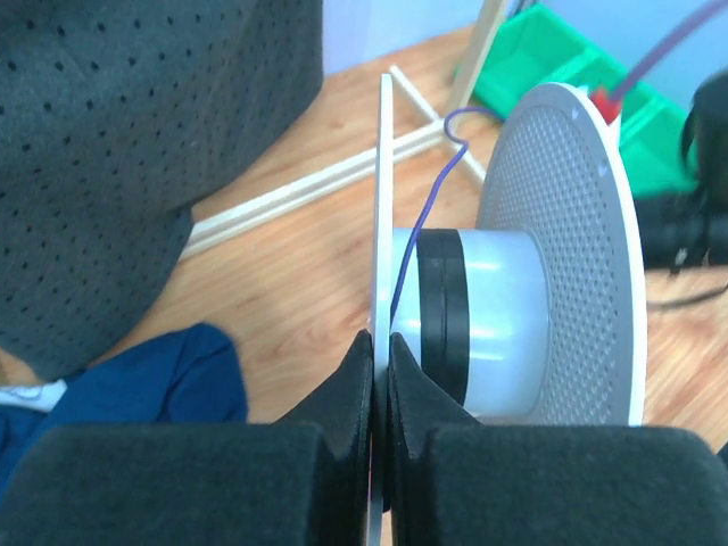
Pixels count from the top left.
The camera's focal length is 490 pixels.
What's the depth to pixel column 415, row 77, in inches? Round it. 30 inches.
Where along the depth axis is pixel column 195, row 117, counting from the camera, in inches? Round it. 15 inches.
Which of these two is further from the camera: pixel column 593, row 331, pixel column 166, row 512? Pixel column 593, row 331.
